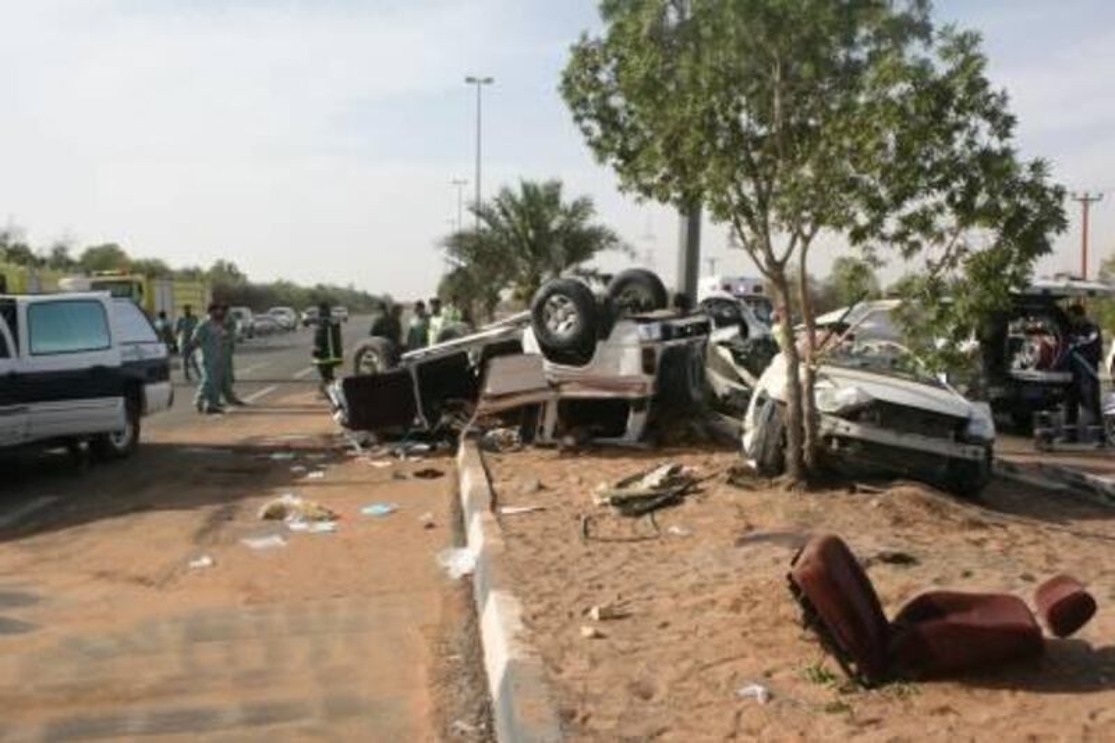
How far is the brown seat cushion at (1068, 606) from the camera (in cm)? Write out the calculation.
Endpoints: (1044, 580), (1081, 629)
Physical size ≈ 24.6 cm
Size in pixels = √((1081 - 1044)² + (629 - 580)²) = 61 px
Focal length ≈ 1320 px
Distance = focal length × physical size / size in pixels = 1320 × 24.6 / 61 = 532.3 cm
